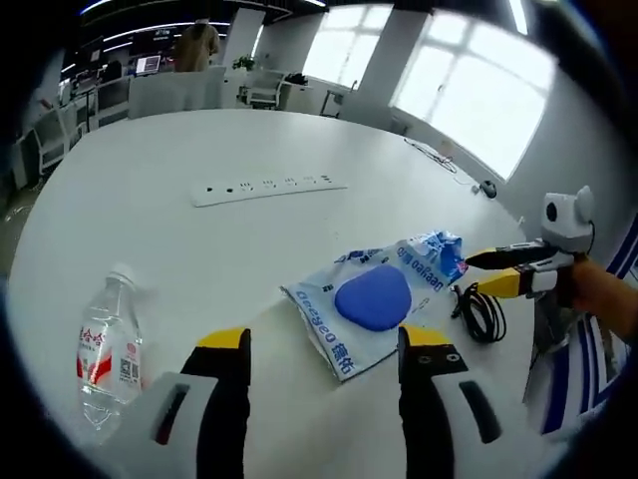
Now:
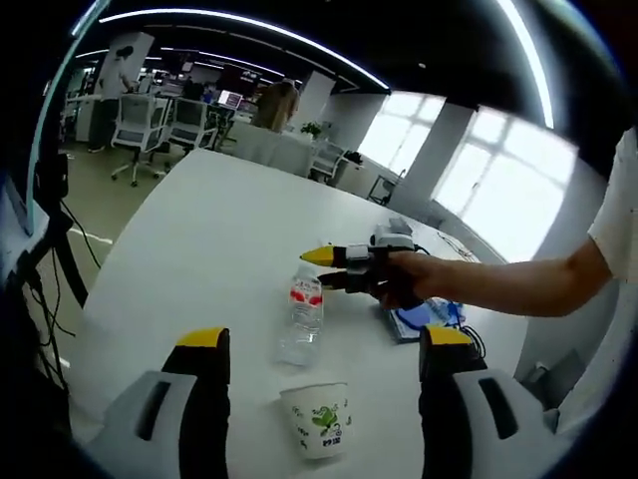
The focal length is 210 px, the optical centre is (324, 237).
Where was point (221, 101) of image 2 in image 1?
[139, 70]
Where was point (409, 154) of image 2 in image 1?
[358, 65]
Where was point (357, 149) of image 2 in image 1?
[300, 71]
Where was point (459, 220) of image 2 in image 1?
[426, 124]
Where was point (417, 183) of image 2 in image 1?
[372, 92]
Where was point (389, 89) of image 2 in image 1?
[326, 6]
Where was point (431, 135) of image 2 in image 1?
[380, 42]
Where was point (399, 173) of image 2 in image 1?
[350, 85]
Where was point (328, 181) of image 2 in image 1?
[272, 108]
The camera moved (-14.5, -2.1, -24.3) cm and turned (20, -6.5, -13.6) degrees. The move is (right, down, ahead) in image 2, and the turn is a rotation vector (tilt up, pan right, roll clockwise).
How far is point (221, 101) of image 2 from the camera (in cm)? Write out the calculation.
Match in image 1: (139, 70)
Lens distortion: too large to triangulate
Depth by eye ≈ 242.8 cm
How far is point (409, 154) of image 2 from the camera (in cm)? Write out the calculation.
Match in image 1: (358, 65)
Lens distortion: too large to triangulate
Depth by eye ≈ 332.4 cm
